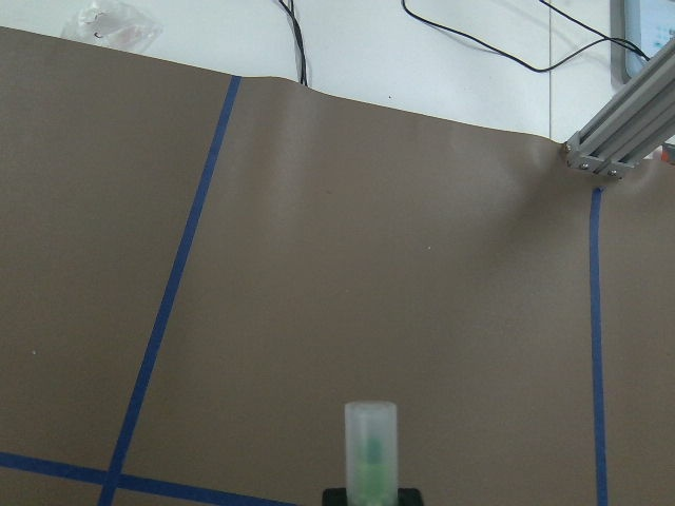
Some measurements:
Distance of the surface at (556,296) from the lens (cm)? Digits only.

47.8

How far is the surface at (312,403) from the surface at (493,404) (cm)? Digits only.

16.0

Which is at less depth: the surface at (312,403) or the surface at (561,288)?

surface at (312,403)

